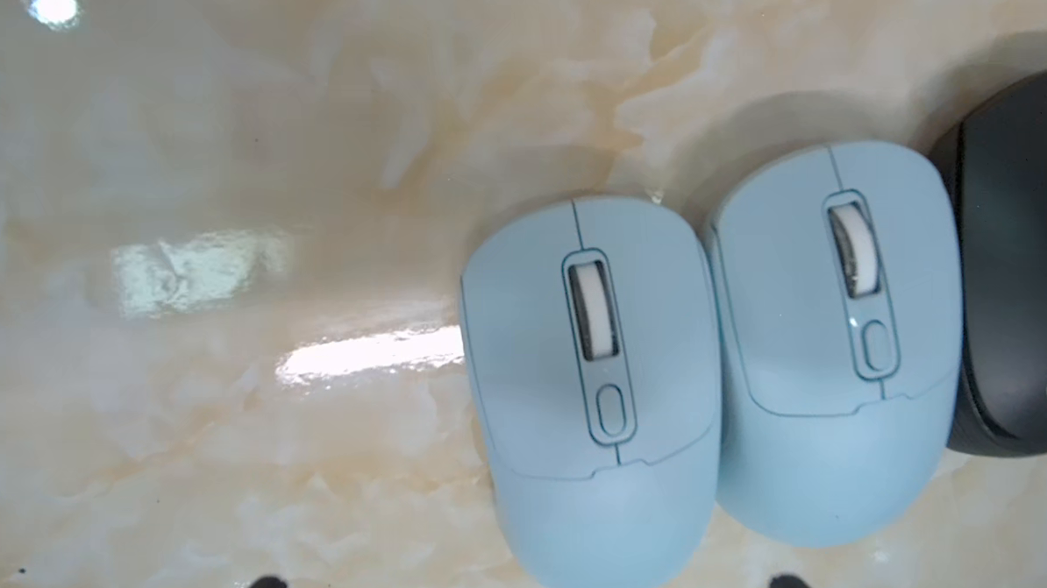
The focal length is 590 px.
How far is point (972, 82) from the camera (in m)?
0.147
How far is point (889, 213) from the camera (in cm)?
13.0
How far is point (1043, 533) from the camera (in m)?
0.204
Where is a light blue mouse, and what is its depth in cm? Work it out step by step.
Pixel: (588, 294)
Edge pixels: (480, 417), (720, 381)
Apparent size = √((720 − 480)² + (417 − 381)²) = 243 px
True size ≈ 5.5 cm
Depth = focal length × true size / apparent size = 590 × 5.5 / 243 = 13.4 cm
